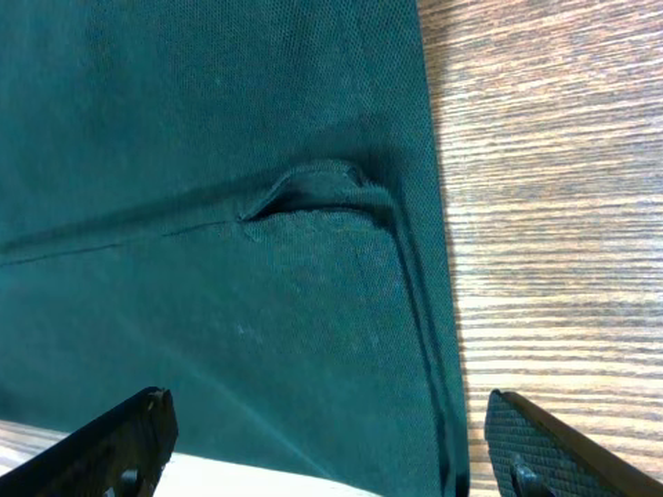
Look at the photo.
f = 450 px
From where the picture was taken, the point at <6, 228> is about 22.7 cm away.
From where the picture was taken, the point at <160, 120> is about 16.2 cm away.
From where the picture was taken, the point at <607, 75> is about 10.8 cm away.
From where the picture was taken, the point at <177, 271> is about 19.3 cm away.
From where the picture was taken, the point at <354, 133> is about 13.7 cm away.
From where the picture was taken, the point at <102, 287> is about 21.8 cm away.
